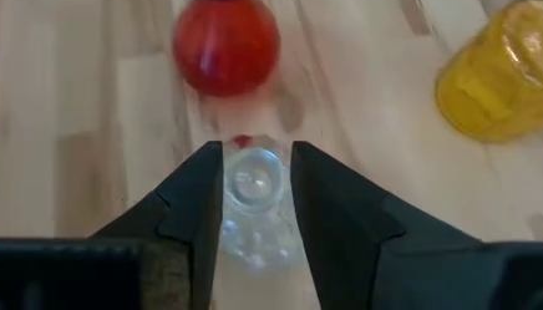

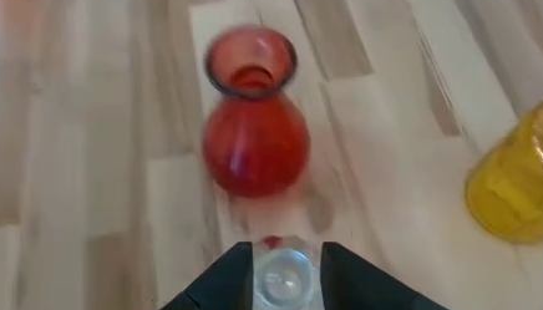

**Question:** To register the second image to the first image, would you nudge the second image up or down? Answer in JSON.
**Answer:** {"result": "up"}

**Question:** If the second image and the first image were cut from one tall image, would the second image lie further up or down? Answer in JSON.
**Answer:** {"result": "up"}

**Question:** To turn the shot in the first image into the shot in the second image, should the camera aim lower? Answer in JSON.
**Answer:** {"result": "no"}

